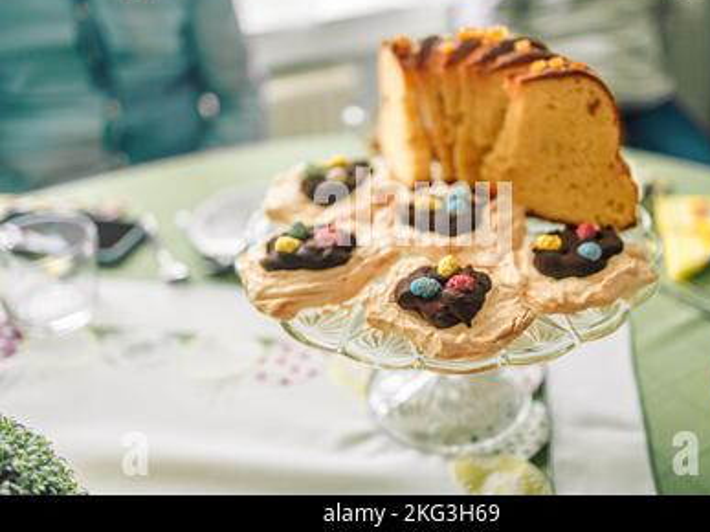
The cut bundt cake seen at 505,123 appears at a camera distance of 36.9 in.
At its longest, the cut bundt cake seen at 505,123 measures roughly 8.0 in.
